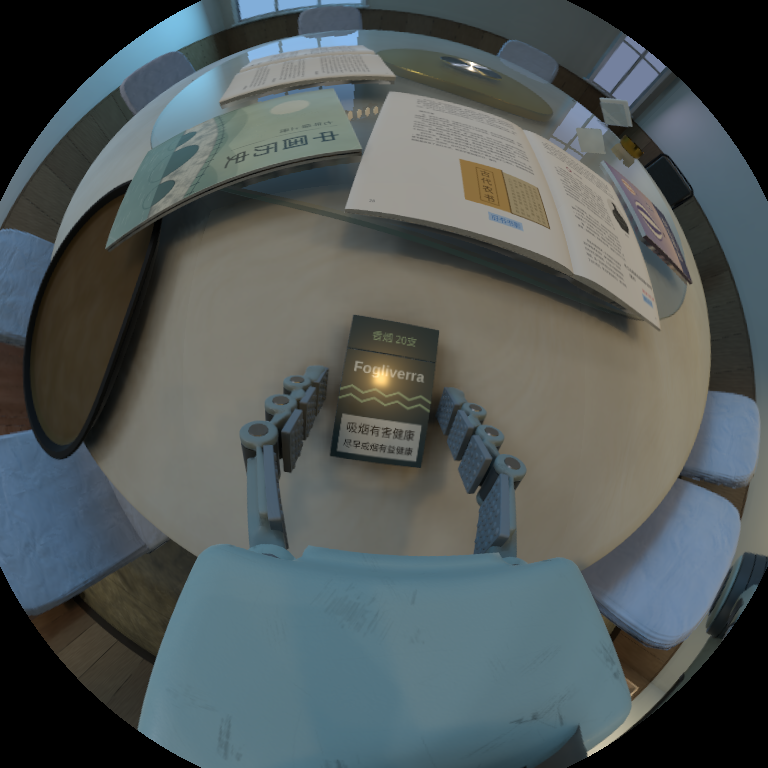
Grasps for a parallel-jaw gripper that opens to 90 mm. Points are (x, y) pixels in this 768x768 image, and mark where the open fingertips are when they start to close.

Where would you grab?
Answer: [[325, 383], [439, 401]]

